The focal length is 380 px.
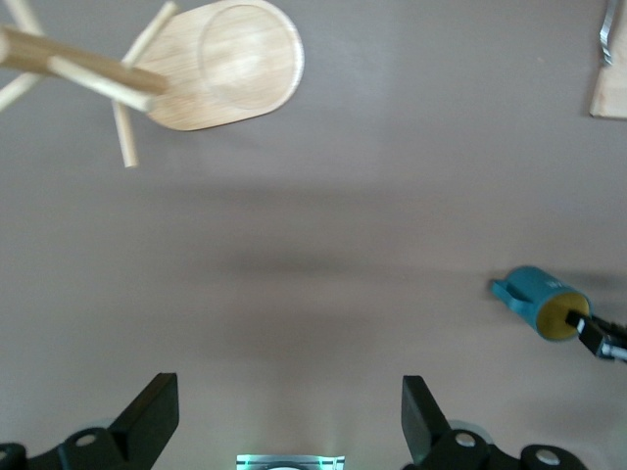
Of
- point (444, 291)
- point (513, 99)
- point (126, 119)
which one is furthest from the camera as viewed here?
point (444, 291)

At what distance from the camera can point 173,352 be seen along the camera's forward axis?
1.980 ft

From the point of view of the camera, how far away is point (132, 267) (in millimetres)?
555

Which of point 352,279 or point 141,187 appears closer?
point 141,187

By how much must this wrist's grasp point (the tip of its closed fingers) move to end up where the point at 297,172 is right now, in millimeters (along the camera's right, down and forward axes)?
(-16, -154, 362)

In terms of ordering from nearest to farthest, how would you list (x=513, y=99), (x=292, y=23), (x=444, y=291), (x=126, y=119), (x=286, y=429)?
(x=126, y=119), (x=292, y=23), (x=513, y=99), (x=444, y=291), (x=286, y=429)

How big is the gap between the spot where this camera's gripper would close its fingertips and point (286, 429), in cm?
57.1

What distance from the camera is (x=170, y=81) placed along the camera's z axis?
0.474 m

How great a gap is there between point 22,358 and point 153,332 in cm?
21.2

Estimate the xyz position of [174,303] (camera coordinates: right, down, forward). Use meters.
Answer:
(-0.216, 0.098, 0.576)

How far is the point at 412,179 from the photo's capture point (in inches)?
21.14

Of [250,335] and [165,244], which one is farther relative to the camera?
[250,335]

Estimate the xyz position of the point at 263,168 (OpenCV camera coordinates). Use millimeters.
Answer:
(-73, -96, 521)

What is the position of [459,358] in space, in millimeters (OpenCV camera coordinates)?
(241, 202, 636)

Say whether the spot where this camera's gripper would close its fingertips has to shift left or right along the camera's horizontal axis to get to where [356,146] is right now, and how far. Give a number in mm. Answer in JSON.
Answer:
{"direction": "right", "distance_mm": 64}

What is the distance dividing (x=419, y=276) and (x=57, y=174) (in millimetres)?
535

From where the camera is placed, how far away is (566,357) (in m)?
0.648

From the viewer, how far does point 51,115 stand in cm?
48.5

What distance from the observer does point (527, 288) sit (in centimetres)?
55.0

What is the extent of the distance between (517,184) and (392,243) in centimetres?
19.9

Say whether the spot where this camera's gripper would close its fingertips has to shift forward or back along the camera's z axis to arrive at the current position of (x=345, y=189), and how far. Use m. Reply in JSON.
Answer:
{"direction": "forward", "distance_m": 0.372}

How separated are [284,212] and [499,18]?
37.5cm

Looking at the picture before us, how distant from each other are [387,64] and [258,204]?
0.829ft

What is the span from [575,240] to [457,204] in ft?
0.669

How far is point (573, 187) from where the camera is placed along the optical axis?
554 millimetres

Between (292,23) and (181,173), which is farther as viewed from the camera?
(181,173)

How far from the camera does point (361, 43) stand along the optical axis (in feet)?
1.571
